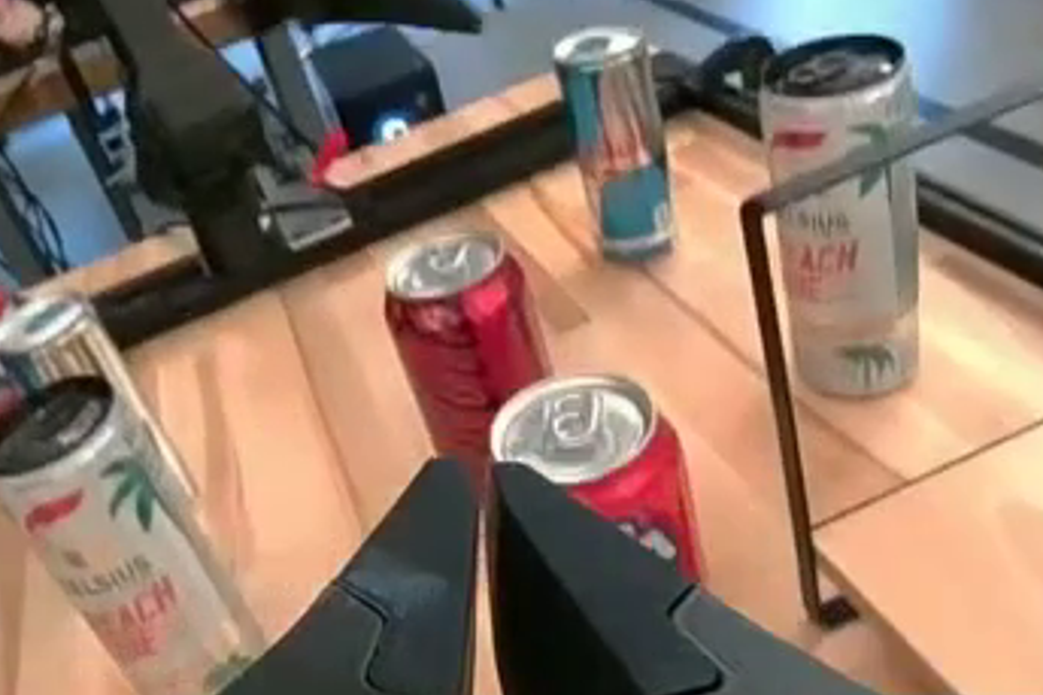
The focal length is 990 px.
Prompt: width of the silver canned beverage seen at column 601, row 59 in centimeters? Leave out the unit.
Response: 5.0

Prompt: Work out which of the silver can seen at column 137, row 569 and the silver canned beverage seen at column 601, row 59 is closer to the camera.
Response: silver can

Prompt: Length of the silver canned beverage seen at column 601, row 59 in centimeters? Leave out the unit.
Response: 13.7

